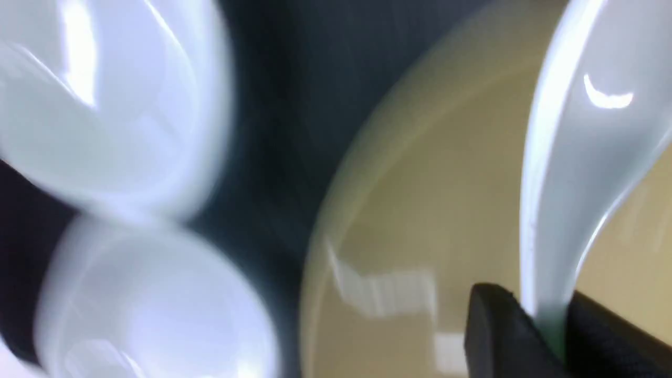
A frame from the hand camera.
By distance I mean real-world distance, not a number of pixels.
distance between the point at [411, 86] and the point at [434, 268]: 9cm.
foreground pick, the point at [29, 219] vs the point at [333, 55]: The point at [333, 55].
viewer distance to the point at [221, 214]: 27cm.
